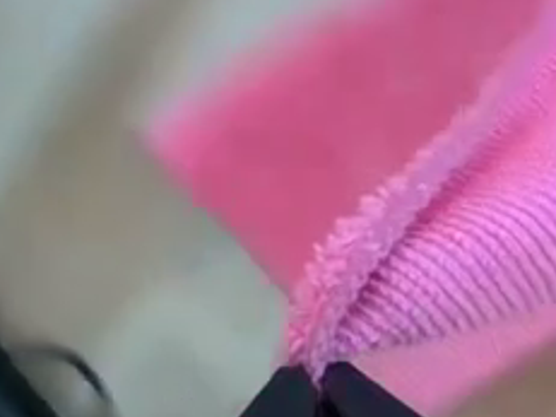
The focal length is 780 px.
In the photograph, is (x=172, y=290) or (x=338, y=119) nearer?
(x=338, y=119)

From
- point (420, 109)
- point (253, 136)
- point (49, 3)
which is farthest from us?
point (49, 3)

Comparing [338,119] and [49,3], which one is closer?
[338,119]

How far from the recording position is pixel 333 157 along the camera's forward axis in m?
0.251

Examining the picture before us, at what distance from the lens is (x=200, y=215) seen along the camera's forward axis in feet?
0.893

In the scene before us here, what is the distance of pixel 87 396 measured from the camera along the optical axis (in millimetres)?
286

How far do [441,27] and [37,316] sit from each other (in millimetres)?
182

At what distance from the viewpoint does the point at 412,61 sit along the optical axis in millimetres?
243

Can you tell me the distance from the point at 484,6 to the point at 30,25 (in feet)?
0.581

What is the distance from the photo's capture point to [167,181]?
279mm

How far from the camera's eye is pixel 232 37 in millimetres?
273

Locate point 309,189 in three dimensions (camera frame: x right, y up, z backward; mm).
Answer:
(10, 6, -253)

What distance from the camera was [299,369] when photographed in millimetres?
103

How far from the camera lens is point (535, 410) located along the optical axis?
0.222 metres

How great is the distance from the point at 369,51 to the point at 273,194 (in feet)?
0.177

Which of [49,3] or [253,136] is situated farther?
[49,3]

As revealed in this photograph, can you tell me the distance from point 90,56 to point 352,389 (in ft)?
0.762

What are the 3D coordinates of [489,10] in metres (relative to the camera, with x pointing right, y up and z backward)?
(0.061, 0.057, -0.235)

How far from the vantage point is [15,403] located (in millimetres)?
282

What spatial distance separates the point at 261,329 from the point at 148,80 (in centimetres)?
10.0

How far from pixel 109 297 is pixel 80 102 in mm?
76

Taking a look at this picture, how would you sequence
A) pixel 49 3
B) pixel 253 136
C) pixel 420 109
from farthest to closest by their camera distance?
1. pixel 49 3
2. pixel 253 136
3. pixel 420 109

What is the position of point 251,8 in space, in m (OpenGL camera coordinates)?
(-0.009, 0.068, -0.271)
